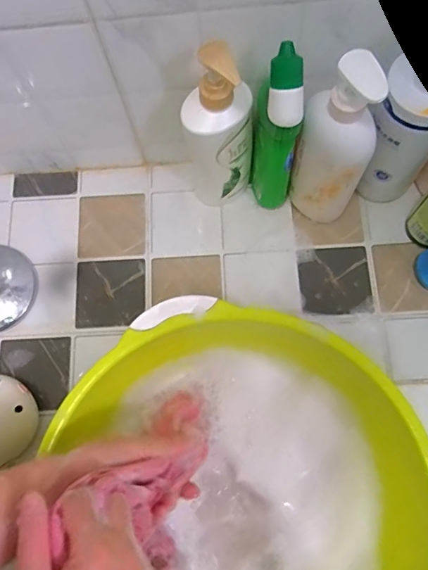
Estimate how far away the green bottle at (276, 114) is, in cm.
52.1
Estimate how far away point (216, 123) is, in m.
0.501
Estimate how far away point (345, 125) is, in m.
0.490
